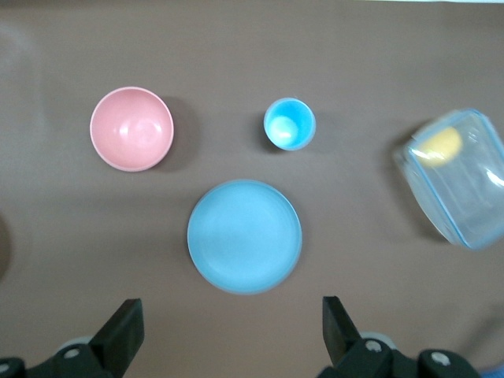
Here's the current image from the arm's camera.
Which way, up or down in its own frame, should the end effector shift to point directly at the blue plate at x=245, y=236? down
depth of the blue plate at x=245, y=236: ~551mm
